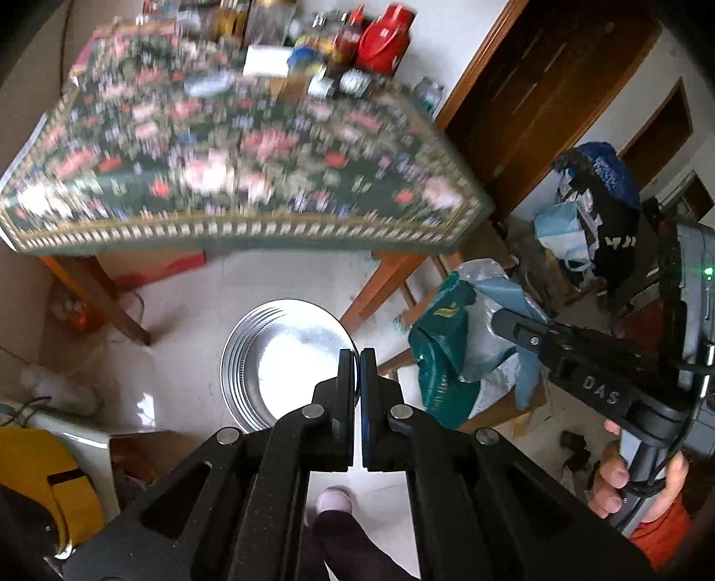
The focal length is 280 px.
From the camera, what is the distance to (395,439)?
7.0cm

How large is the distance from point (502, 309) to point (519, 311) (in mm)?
12

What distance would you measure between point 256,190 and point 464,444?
0.26 metres

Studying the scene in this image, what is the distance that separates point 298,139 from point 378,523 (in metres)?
1.03

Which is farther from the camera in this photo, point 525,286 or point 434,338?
point 525,286

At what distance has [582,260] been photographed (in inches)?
38.63

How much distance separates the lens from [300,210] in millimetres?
277

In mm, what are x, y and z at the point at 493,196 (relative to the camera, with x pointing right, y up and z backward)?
(897, 607, -1597)

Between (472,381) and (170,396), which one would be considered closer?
(472,381)

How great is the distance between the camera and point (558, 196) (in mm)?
1140

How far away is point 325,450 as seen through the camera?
6.6cm

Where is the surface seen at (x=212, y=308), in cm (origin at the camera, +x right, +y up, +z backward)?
(-48.5, -6.8, -82.3)

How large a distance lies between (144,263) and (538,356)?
966mm

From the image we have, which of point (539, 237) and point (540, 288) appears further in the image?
point (540, 288)

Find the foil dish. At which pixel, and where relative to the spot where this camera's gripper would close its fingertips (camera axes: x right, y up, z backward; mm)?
(286, 358), offset (-37, -2, -6)

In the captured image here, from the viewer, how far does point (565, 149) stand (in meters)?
1.04

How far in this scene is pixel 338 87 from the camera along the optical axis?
14.92 inches

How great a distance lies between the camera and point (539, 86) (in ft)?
3.33
